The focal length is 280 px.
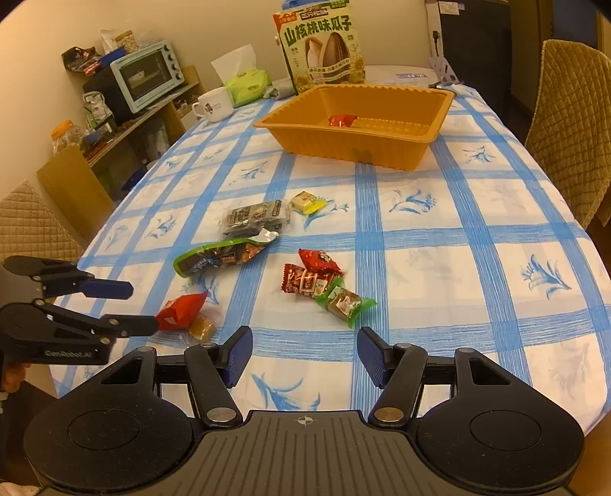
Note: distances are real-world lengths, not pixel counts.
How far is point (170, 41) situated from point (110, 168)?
0.765m

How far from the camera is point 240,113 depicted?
687 millimetres

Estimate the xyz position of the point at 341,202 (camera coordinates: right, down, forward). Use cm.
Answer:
(4.3, -7.2, 33.0)

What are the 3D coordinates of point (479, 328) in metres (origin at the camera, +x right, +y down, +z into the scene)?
(0.140, 0.052, 0.195)

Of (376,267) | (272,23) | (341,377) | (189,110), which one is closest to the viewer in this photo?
(341,377)

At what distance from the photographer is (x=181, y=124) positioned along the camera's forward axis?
1.191 metres

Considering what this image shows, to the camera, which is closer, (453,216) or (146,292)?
(453,216)

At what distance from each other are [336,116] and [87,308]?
1.623ft

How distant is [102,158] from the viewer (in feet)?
3.622

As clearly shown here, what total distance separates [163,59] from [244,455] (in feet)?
5.447

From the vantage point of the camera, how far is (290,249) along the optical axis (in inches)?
11.73

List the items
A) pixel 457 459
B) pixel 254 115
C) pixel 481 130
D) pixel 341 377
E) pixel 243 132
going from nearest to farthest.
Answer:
pixel 457 459, pixel 341 377, pixel 481 130, pixel 243 132, pixel 254 115

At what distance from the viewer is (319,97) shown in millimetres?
489

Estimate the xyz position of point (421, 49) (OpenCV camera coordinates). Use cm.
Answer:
(53.5, -99.2, 95.9)

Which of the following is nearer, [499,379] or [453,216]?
[499,379]

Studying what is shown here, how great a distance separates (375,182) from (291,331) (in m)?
0.214

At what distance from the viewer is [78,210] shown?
88.9cm

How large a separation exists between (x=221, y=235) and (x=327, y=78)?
0.529 meters

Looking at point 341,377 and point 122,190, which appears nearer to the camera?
point 341,377

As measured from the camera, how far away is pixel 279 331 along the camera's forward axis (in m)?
0.238

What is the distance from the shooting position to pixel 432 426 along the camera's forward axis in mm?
50

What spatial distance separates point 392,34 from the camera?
937 mm

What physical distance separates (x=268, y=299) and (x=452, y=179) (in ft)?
0.874
